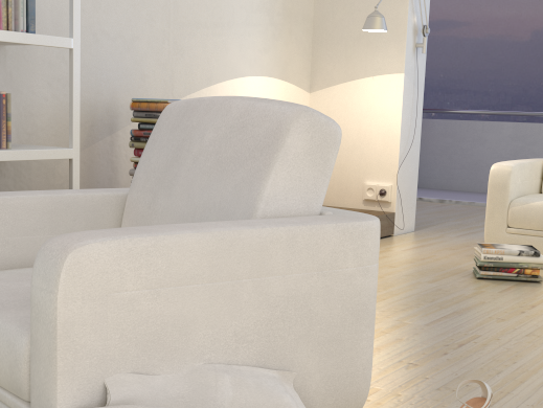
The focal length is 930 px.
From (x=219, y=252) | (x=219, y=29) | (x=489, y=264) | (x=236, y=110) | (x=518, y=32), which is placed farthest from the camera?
(x=518, y=32)

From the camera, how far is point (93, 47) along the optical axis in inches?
186

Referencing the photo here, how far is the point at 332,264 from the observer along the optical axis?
2.16 metres

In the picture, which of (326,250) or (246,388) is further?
(326,250)

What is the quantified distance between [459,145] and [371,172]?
3.78 m

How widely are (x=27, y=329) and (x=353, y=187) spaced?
474 centimetres

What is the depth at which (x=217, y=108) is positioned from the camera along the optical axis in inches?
97.1

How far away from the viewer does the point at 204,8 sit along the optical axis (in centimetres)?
550

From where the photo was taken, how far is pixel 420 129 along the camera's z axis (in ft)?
21.5

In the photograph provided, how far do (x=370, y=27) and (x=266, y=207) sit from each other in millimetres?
3623

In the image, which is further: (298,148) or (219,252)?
(298,148)

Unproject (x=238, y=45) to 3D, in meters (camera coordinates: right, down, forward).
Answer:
(-0.21, -0.98, 5.82)

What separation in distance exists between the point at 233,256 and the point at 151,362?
29 cm

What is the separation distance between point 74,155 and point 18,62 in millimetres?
616

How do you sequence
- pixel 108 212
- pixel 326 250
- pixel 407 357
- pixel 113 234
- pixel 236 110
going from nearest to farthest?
pixel 113 234
pixel 326 250
pixel 236 110
pixel 108 212
pixel 407 357

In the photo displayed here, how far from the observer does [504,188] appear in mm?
5357

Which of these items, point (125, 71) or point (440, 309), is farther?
point (125, 71)

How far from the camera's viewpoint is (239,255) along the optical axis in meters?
1.99

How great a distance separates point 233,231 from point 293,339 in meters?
0.31

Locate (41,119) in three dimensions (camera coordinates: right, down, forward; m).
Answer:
(-1.11, -0.40, 4.46)

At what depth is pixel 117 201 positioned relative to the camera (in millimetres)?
2676

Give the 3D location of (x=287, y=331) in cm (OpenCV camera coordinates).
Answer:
(4, 29, 209)

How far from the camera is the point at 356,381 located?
2.26 meters
